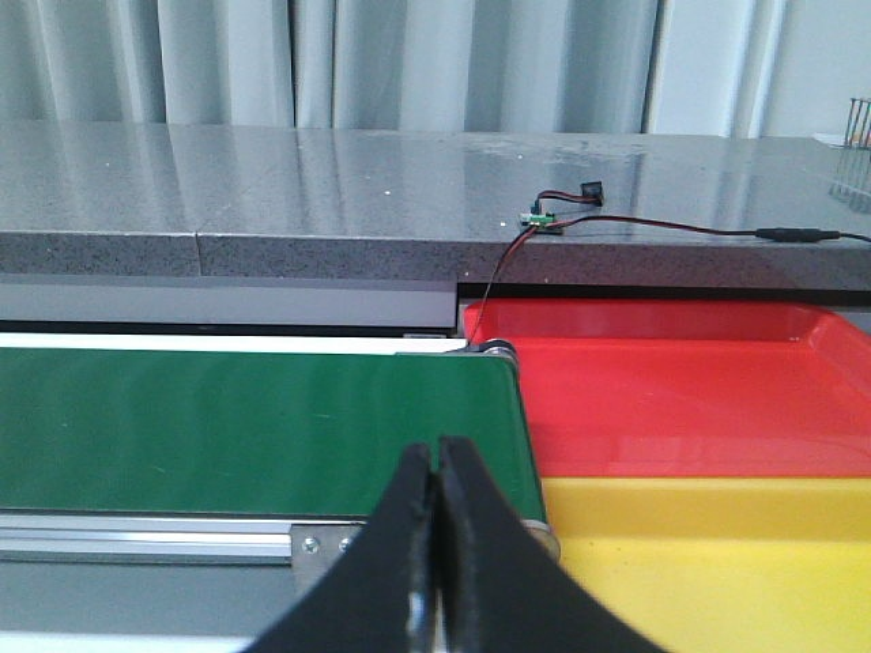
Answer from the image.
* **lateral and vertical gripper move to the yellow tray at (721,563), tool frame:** right: 0.148 metres, down: 0.178 metres
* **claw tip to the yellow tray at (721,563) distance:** 0.298 metres
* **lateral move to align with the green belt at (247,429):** left: 0.099 metres
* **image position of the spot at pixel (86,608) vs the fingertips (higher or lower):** lower
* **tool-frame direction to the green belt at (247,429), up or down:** down
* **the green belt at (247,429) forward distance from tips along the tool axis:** 0.203 metres
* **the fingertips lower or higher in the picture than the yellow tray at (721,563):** higher
